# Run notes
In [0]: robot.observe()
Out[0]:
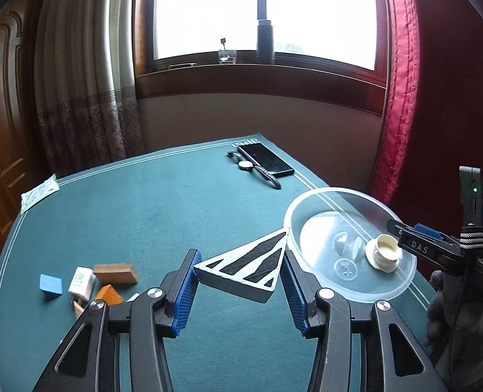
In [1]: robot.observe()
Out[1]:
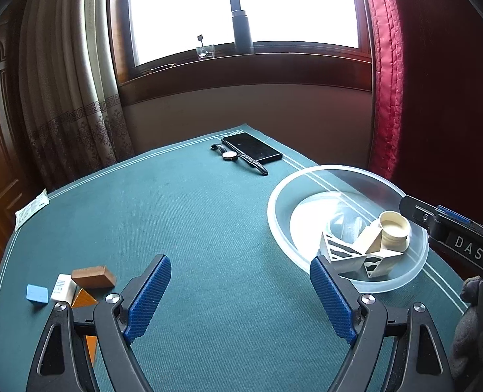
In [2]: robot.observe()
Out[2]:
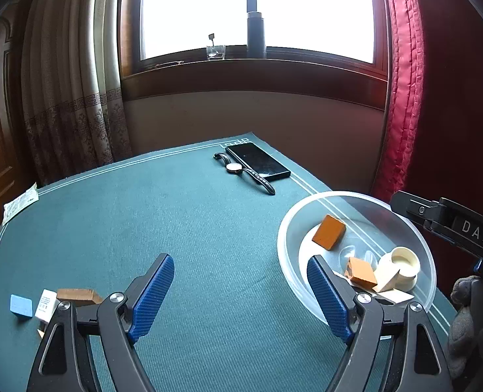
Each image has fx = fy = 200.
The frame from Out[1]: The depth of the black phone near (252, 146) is 17.8 inches.
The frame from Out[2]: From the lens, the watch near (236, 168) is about 15.7 inches away.
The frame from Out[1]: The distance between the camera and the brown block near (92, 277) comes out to 7.0 inches.
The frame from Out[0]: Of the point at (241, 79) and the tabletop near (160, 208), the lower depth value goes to the tabletop near (160, 208).
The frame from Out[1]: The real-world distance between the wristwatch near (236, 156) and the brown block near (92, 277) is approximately 13.6 inches.
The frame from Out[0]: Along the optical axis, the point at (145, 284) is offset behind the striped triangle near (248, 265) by 5.1 inches.
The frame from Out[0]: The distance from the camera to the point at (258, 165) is 18.0 inches.
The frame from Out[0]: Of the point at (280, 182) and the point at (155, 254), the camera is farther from the point at (280, 182).
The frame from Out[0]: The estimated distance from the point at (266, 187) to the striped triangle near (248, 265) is 12.5 inches.
